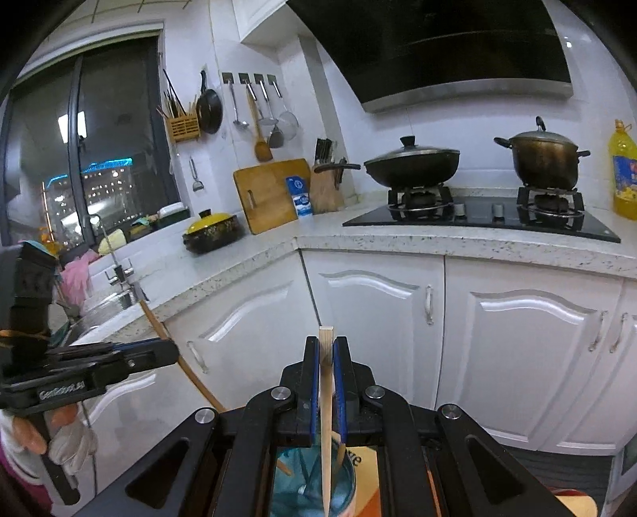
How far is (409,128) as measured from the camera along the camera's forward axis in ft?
2.778

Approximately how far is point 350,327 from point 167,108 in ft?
4.072

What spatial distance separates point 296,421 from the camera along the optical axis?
0.071 m

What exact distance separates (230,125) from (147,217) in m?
0.555

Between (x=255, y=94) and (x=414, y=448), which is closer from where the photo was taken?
(x=414, y=448)

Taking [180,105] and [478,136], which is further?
[180,105]

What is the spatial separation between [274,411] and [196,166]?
1.205 meters

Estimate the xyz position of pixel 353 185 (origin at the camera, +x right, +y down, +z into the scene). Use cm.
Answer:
(16.4, -48.6, 116.4)

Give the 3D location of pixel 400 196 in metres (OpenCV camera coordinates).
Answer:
(0.286, -0.310, 0.815)

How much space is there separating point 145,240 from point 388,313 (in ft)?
3.261

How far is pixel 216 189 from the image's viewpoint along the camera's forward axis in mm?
1052

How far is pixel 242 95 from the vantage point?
31.71 inches

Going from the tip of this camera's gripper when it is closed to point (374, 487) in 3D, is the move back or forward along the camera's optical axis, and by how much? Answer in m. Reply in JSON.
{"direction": "forward", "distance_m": 0.136}

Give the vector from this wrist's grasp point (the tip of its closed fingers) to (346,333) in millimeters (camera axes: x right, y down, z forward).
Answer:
(85, 136, 689)

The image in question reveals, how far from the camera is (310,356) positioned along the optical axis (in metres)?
0.106

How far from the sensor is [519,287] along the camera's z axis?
37.7cm

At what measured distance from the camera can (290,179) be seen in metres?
0.986

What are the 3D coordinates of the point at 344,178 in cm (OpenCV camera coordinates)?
(11.3, -49.1, 108.9)

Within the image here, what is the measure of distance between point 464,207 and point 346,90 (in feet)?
2.922

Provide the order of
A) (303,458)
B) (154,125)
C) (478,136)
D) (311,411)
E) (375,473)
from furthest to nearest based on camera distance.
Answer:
1. (154,125)
2. (478,136)
3. (375,473)
4. (303,458)
5. (311,411)

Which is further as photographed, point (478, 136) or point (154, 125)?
point (154, 125)

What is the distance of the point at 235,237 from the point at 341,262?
491 millimetres

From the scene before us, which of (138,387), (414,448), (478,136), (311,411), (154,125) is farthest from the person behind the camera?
(154,125)

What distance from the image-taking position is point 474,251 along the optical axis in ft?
1.321

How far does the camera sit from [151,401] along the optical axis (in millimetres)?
459

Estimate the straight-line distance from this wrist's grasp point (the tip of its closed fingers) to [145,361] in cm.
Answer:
12.3

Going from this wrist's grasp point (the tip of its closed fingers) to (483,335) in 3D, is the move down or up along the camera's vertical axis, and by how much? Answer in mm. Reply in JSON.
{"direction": "down", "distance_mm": 89}
